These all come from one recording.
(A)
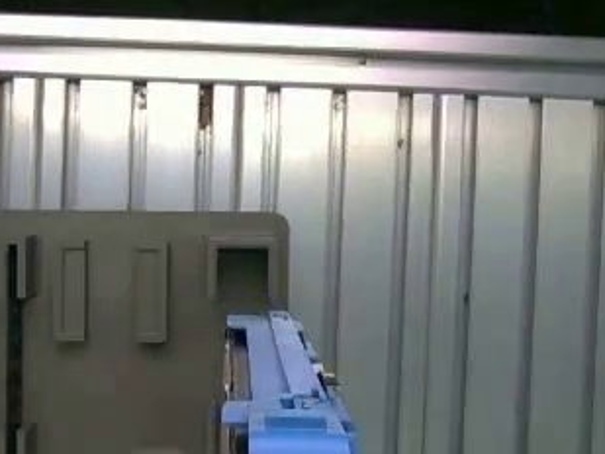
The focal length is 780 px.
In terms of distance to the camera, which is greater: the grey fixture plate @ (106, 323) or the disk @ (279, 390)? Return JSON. {"value": "grey fixture plate"}
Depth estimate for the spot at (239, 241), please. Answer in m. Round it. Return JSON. {"value_m": 0.43}
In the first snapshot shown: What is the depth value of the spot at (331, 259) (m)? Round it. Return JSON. {"value_m": 0.47}
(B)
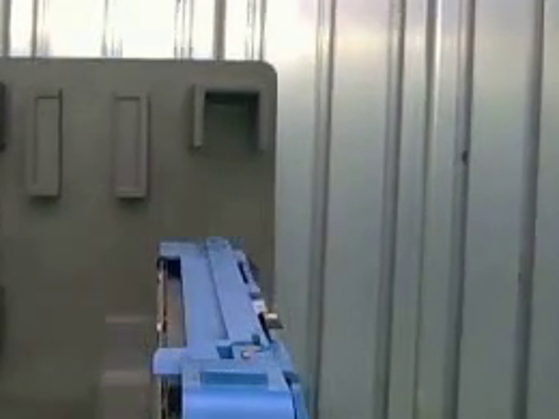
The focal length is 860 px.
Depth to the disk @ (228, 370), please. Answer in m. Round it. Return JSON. {"value_m": 0.14}
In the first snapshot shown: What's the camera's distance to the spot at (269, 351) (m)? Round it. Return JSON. {"value_m": 0.20}
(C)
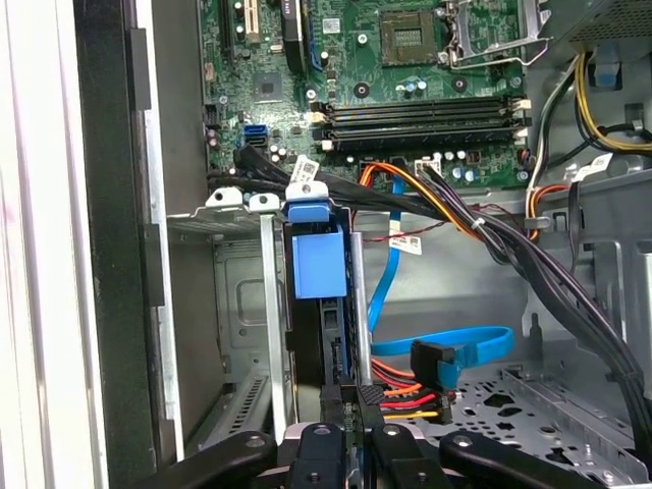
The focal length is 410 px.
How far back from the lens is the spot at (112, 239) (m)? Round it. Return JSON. {"value_m": 0.15}
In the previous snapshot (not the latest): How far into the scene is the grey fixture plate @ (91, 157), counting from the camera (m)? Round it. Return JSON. {"value_m": 0.46}
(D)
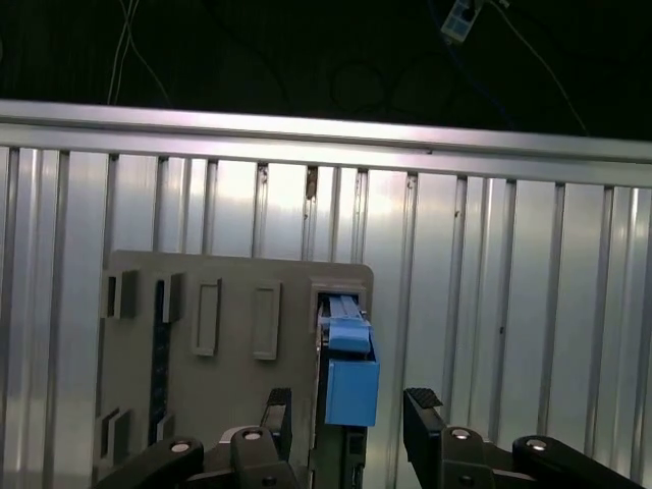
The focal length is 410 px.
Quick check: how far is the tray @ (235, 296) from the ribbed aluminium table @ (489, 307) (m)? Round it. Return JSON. {"value_m": 0.20}
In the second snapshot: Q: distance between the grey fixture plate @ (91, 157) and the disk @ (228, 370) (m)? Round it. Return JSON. {"value_m": 0.34}
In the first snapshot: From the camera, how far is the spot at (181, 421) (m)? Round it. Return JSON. {"value_m": 0.46}
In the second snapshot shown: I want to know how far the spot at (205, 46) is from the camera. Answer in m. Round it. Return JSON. {"value_m": 0.47}
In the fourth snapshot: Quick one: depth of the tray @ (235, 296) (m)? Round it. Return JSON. {"value_m": 0.31}
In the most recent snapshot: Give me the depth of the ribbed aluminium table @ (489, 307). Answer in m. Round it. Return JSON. {"value_m": 0.32}
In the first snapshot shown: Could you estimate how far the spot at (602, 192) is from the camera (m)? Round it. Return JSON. {"value_m": 0.49}
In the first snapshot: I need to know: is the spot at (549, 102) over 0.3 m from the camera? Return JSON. {"value": true}
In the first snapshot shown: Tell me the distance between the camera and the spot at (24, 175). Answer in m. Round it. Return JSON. {"value_m": 0.45}
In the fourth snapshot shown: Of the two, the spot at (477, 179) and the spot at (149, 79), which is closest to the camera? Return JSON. {"value": "spot at (477, 179)"}
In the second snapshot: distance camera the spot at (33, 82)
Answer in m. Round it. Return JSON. {"value_m": 0.45}
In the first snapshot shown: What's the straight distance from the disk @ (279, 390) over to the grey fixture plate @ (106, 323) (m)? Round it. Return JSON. {"value_m": 0.30}
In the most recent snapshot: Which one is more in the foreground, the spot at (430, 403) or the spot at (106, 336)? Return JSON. {"value": "spot at (430, 403)"}
